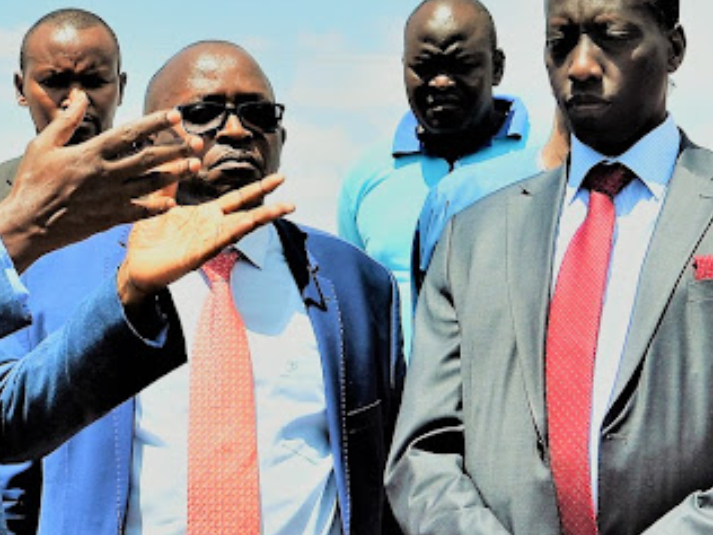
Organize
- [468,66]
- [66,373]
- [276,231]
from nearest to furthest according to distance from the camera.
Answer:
[66,373], [276,231], [468,66]

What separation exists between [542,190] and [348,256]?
56cm

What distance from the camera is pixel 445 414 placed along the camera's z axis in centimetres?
398

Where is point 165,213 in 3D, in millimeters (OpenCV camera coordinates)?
(-382, -108, 3493)

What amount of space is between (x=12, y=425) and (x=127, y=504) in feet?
1.42

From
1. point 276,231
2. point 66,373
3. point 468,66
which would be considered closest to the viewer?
point 66,373

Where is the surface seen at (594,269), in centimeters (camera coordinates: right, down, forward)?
(55, 0, 396)

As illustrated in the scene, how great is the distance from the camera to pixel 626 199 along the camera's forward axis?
4.09 meters

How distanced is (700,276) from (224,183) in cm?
125

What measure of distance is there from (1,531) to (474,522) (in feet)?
3.30

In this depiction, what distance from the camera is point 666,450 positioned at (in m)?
3.74

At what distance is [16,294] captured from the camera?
309 centimetres

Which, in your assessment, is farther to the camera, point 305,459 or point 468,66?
point 468,66

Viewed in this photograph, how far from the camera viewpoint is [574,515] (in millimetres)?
3764

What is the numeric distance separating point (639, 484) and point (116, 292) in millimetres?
1203

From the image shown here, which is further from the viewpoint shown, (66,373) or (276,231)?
(276,231)

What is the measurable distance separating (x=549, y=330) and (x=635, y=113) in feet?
1.96

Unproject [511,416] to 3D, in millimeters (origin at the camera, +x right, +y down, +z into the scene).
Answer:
(348, 335, 3853)

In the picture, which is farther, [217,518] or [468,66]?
[468,66]

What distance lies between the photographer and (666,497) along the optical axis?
374 centimetres

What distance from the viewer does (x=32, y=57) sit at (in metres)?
6.93

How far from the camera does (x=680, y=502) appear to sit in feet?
12.3

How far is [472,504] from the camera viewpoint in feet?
12.4
